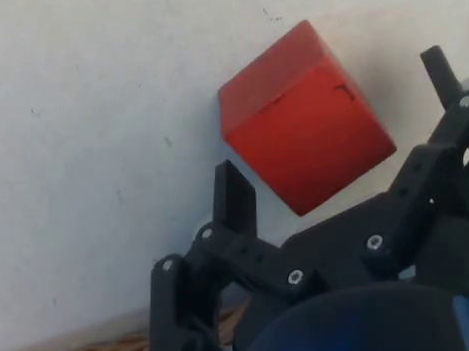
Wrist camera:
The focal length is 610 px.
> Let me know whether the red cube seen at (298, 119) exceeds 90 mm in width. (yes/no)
No.
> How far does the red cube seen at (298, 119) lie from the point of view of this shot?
Close to 221 mm.
